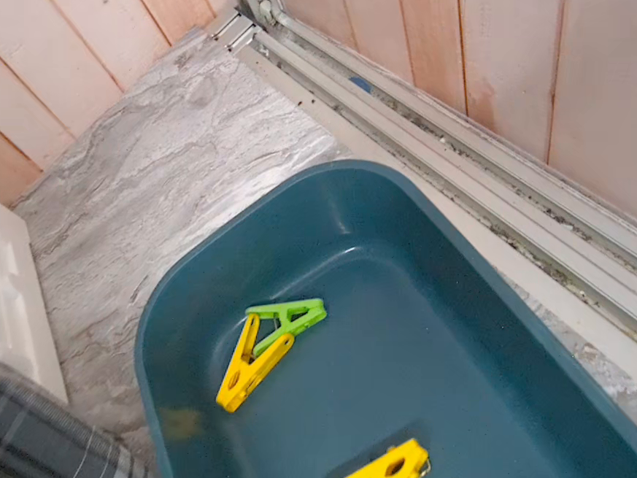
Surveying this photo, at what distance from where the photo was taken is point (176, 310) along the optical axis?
271 mm

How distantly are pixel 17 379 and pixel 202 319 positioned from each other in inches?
4.21

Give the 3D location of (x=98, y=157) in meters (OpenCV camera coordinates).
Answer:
(-0.222, -0.075, 0.464)

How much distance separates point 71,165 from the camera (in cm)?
47.6

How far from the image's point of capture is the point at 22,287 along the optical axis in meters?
0.365

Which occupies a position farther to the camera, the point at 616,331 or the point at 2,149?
the point at 2,149

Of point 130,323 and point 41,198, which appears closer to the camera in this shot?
point 130,323

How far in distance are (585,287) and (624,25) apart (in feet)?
0.380

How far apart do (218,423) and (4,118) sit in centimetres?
37.3

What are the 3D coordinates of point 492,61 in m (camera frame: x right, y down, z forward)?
(0.098, -0.096, 0.325)

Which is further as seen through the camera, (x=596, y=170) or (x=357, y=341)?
(x=596, y=170)

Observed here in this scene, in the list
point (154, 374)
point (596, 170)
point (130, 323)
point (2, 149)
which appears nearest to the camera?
point (154, 374)

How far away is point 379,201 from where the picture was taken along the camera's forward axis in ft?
0.896

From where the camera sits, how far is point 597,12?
9.74 inches

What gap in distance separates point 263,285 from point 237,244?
0.125 ft

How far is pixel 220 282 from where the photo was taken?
283 millimetres

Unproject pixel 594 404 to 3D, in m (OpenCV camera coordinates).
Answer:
(0.090, 0.053, 0.182)

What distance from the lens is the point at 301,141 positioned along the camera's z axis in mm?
382

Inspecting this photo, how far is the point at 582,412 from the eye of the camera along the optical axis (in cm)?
19.3

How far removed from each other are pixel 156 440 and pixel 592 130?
271 millimetres

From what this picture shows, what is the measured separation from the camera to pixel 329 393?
27.4cm

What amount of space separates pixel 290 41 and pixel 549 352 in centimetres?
37.3

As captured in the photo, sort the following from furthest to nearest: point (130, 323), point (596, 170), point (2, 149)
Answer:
1. point (2, 149)
2. point (130, 323)
3. point (596, 170)
